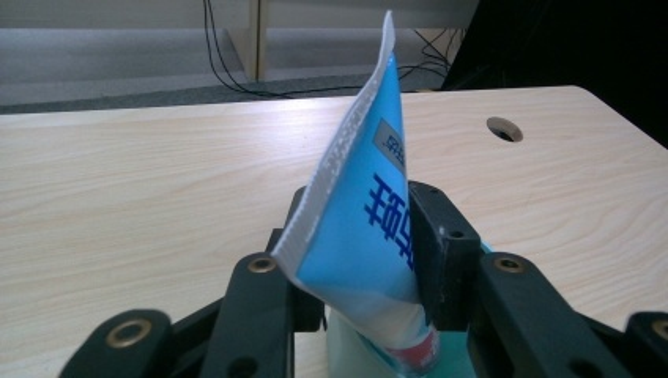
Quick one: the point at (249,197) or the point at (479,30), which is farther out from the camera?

point at (479,30)

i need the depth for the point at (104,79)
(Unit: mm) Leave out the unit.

1280

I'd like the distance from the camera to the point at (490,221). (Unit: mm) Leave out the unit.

325

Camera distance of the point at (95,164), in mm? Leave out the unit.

280

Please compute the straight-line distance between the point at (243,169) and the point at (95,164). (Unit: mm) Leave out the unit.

119

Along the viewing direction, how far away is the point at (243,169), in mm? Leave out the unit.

307

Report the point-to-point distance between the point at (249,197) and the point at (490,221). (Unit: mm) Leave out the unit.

226

